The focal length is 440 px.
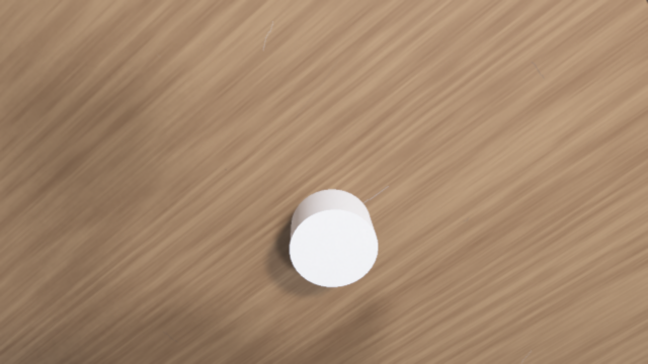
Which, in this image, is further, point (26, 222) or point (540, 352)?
point (540, 352)

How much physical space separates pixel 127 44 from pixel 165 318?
5.28 inches

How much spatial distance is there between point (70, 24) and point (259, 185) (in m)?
0.10

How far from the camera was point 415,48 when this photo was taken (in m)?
0.18

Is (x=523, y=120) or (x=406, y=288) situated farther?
(x=406, y=288)

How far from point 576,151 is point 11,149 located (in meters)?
0.25

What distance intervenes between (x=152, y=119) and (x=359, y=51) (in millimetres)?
91

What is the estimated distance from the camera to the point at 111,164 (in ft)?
0.63

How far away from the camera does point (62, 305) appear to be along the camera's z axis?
0.709ft

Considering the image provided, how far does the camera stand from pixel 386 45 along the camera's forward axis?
7.00 inches

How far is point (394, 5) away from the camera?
17.2cm

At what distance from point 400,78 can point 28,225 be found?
180 mm

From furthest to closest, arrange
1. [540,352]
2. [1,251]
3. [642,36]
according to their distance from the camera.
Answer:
[540,352] > [1,251] > [642,36]

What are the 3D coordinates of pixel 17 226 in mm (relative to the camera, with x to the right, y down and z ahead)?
(-141, 20, 200)

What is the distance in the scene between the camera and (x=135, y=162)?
191mm

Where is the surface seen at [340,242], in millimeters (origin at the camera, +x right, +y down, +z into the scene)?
(7, 26, 185)

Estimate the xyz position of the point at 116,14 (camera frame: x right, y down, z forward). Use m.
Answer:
(-0.081, -0.065, 0.169)

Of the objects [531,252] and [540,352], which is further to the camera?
[540,352]

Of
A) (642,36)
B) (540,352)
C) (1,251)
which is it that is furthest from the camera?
(540,352)

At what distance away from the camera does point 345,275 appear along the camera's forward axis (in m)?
0.19

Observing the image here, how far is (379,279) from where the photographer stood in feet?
0.72

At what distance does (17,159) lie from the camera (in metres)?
0.19

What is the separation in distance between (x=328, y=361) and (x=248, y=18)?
0.18 metres
